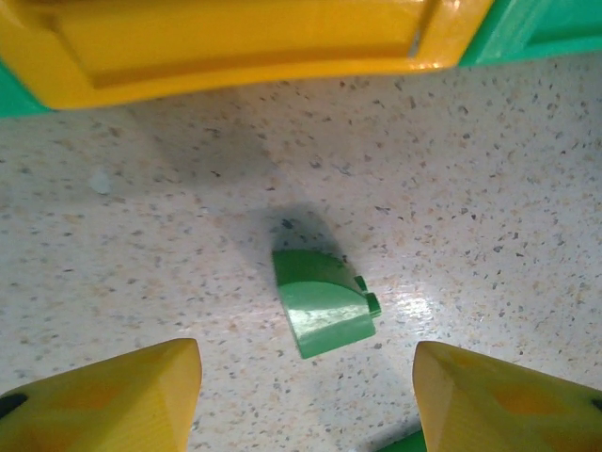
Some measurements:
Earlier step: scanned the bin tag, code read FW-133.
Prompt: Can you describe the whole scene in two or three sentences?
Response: A green curved toy brick sits on a pale speckled surface, between two yellow-orange gripper fingers that come in from the bottom corners. A yellow and green plastic object runs along the top edge. Part of another green item shows at the bottom.

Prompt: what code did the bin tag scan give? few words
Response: FW-133

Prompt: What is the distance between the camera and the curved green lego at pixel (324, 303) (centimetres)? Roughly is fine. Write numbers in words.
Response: thirteen centimetres

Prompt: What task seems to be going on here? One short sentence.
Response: The gripper seems to be lining up to pick up a toy brick.

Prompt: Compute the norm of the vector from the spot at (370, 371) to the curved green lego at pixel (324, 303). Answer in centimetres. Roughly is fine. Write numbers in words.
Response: seven centimetres

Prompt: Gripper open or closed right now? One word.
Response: Open

